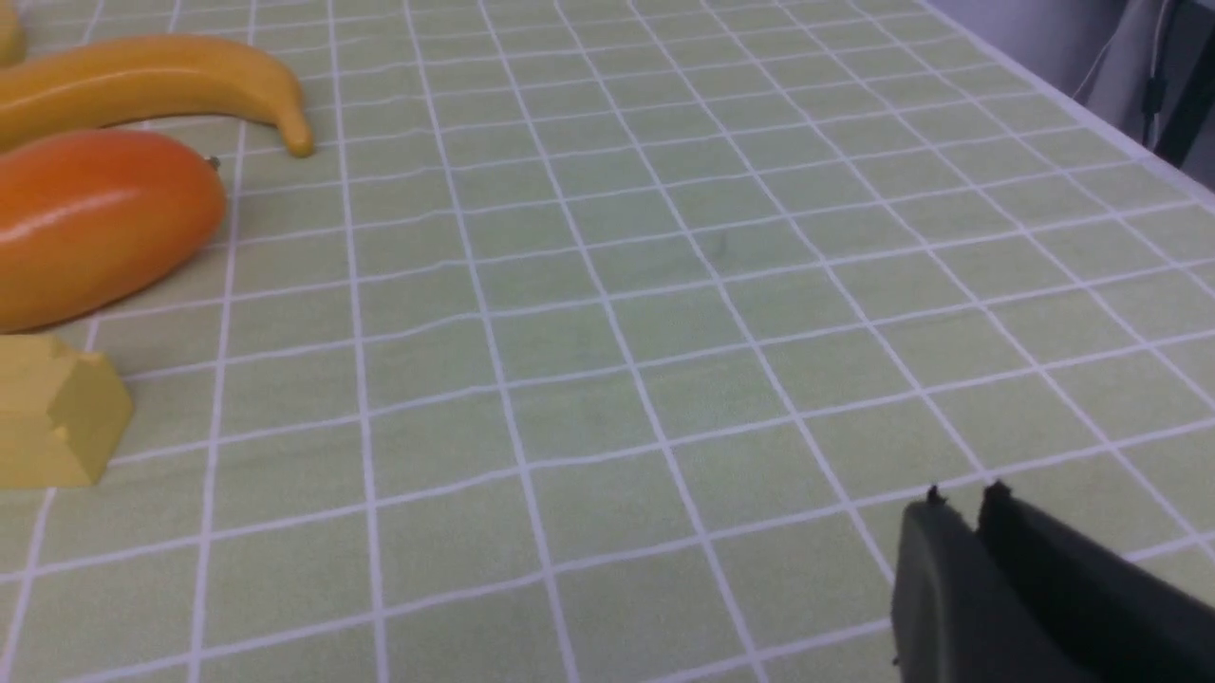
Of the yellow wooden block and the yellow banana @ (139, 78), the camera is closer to the yellow wooden block.
